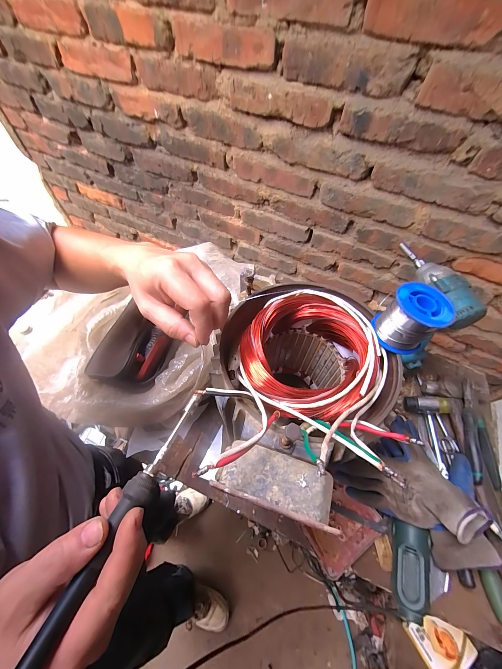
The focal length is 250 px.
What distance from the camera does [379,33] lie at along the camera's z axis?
39.5 centimetres

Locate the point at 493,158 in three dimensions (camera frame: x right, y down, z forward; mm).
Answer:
(424, -307, 440)

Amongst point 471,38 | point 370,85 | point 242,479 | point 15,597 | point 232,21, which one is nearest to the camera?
point 15,597

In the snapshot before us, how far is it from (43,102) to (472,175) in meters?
1.25

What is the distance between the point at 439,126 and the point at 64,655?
0.76m

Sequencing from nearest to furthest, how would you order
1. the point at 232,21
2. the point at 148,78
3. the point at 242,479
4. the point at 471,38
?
the point at 242,479, the point at 471,38, the point at 232,21, the point at 148,78

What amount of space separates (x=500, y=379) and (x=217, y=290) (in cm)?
99.6

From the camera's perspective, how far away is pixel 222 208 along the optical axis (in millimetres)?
804

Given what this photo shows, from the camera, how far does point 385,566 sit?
15.47 inches

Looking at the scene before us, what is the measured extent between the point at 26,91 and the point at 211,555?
181.7cm

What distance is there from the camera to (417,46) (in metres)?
0.39

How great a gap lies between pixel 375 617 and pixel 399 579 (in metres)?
0.92

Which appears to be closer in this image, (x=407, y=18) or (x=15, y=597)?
(x=15, y=597)

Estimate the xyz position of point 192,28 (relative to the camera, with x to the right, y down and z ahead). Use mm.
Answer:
(-121, -634, 521)

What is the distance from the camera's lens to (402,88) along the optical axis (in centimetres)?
42.9

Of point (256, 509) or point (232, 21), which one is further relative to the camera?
point (232, 21)

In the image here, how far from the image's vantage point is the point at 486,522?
1.205 ft

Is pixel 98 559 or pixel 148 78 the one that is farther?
pixel 148 78

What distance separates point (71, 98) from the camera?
2.527ft

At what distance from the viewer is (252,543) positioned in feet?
3.42

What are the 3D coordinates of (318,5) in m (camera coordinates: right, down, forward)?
(0.108, -0.531, 0.405)

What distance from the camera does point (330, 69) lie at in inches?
17.84
